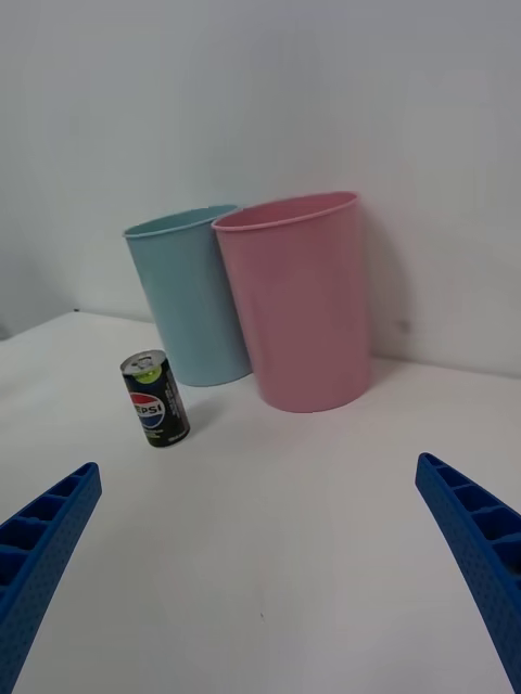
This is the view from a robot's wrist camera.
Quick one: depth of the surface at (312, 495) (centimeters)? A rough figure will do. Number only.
38

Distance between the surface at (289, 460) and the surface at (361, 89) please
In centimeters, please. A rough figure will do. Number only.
39

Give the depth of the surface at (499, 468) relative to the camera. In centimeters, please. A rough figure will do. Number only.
37

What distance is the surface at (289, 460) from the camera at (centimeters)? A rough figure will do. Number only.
43

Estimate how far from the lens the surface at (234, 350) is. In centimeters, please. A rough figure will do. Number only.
59

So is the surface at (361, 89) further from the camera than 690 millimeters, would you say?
nope

